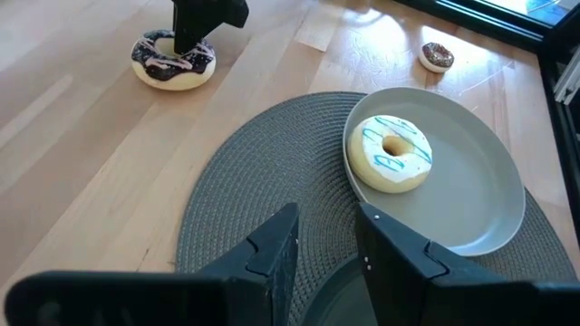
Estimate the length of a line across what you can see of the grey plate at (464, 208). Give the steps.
Real size ≈ 19.8 cm
Edge pixels: (348, 117), (523, 216)
Size in pixels = √((523 - 348)² + (216 - 117)²) = 201 px
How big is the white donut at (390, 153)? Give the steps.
Real size ≈ 8.0 cm
Edge pixels: (359, 124), (420, 184)
Size in pixels = √((420 - 359)² + (184 - 124)²) = 86 px
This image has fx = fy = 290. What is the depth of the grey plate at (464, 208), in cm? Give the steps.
Depth = focal length × real size / size in pixels = 290 × 19.8 / 201 = 28.6 cm
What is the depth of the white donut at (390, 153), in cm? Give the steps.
Depth = focal length × real size / size in pixels = 290 × 8.0 / 86 = 27.0 cm
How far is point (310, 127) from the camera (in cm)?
32.0
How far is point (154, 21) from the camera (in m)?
0.362
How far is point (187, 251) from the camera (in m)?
0.232
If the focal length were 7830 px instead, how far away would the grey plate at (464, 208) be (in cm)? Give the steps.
Depth = focal length × real size / size in pixels = 7830 × 19.8 / 201 = 771.3 cm
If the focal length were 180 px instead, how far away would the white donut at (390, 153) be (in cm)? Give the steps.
Depth = focal length × real size / size in pixels = 180 × 8.0 / 86 = 16.7 cm
